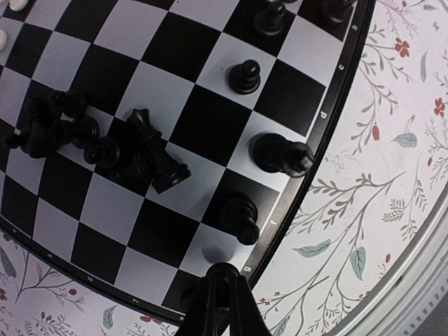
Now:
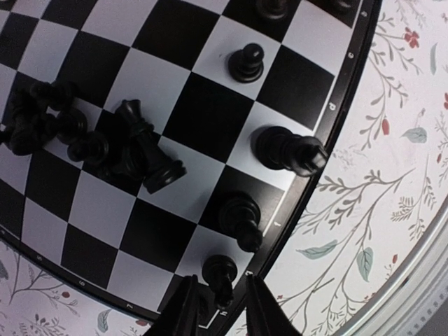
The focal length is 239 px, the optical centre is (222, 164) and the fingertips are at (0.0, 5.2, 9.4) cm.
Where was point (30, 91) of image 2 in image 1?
[47, 98]
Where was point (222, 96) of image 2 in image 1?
[223, 106]
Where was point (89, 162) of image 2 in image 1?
[101, 165]
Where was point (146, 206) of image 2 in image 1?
[153, 206]
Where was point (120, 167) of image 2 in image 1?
[130, 170]
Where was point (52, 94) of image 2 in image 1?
[68, 103]
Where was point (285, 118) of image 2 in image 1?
[280, 126]
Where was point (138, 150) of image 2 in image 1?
[147, 154]
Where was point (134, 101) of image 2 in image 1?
[144, 110]
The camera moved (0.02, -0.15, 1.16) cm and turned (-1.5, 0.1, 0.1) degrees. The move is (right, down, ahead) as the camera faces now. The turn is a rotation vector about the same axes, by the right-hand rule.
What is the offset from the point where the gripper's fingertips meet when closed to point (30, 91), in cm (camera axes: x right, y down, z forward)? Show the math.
Match in image 1: (47, 98)
Lens distortion: too large to triangulate
Depth: about 7.4 cm
Right of the camera: about -8.0 cm
Down from the camera: about -3.1 cm
From the fingertips = (right, down, depth) - fingertips = (-8.0, -3.1, 7.4) - (0.0, 5.2, 9.4) = (-8.0, -8.3, -2.0) cm
Between the fingers? no
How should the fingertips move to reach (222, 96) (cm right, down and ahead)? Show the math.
Match in image 1: (223, 106)
Lens distortion: small
With the camera's turn undone = (223, 106) rotated by (1.5, -0.1, -0.1) degrees = (222, 99)
Parallax in y = 99 - 96 = 3 px, too small to triangulate
Depth: about 10.3 cm
Right of the camera = (x - centre x) * depth / focal length = (222 - 222) * 10.3 / 239 = 0.0 cm
Down from the camera = (y - centre y) * depth / focal length = (96 - 164) * 10.3 / 239 = -2.9 cm
From the fingertips = (right, down, depth) - fingertips = (0.0, -2.9, 10.3) - (0.0, 5.2, 9.4) = (0.0, -8.1, 0.9) cm
Between the fingers? no
